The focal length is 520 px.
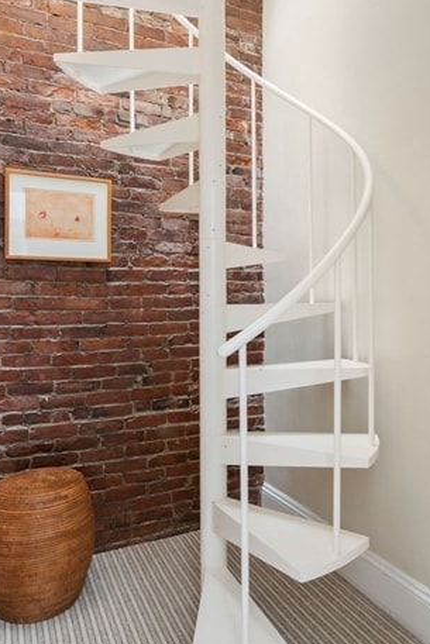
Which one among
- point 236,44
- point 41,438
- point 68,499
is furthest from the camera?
point 236,44

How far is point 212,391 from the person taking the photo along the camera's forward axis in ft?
6.43

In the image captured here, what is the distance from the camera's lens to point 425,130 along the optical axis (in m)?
1.94

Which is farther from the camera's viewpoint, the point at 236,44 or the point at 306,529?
the point at 236,44

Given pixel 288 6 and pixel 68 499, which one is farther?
pixel 288 6

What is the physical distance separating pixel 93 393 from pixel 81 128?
1341mm

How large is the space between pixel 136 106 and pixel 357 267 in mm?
1477

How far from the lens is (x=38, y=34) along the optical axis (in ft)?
8.38

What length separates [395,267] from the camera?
6.86 ft

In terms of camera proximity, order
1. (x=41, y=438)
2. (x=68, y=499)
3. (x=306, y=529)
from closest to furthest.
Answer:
(x=306, y=529)
(x=68, y=499)
(x=41, y=438)

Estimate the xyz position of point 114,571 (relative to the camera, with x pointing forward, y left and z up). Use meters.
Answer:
(2.54, 0.47, -1.19)

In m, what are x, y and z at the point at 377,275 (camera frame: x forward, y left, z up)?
(2.20, -0.71, 0.20)

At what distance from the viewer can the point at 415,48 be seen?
1976 mm

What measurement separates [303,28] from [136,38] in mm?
903

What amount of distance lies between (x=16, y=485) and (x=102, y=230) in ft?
4.12

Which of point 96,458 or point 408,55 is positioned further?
point 96,458

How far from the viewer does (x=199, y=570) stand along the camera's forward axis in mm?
2536

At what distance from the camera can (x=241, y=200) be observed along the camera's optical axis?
3.12m

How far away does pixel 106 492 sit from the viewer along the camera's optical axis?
2753 mm

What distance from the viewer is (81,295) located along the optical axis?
2.68 m

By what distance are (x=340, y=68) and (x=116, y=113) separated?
116 centimetres

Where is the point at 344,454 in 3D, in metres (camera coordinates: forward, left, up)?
(1.87, -0.48, -0.48)

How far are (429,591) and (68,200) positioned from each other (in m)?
2.33
